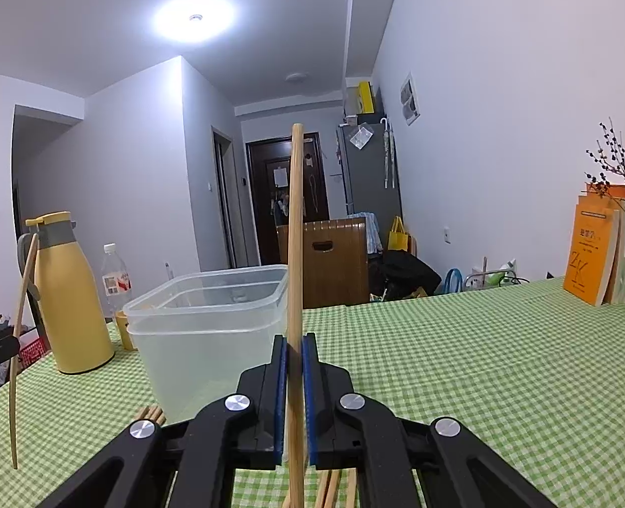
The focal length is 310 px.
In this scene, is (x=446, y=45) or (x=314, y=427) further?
(x=446, y=45)

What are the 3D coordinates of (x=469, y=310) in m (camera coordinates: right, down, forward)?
(0.336, 0.115, 0.583)

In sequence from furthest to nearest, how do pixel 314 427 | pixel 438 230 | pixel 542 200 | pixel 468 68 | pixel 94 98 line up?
1. pixel 94 98
2. pixel 438 230
3. pixel 468 68
4. pixel 542 200
5. pixel 314 427

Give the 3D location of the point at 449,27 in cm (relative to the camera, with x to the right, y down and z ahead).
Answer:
(71.9, -116.4, 114.1)

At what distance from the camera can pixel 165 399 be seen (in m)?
0.250

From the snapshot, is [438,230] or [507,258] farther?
[438,230]

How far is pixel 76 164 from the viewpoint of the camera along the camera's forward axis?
2.627 m

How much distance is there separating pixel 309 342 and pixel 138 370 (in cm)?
50.5

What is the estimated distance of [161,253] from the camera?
272.5 cm

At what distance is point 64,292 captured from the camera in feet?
1.402

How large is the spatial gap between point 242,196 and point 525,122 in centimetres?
407.3

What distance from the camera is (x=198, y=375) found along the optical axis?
238 mm

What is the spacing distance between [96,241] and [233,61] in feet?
8.198

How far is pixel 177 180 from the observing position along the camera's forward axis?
262.3 centimetres

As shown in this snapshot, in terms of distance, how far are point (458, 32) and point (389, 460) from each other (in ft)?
5.494

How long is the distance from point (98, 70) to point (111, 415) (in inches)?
132.53

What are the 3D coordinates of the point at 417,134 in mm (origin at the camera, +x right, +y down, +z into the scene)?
(809, -913, 2124)

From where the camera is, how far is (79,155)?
8.573ft

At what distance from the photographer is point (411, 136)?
7.493 ft

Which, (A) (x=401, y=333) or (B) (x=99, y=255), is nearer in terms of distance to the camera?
(A) (x=401, y=333)

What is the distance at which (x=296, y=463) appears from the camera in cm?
10.4

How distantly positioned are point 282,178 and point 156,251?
260.7 centimetres

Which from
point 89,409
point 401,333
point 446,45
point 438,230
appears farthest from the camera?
point 438,230
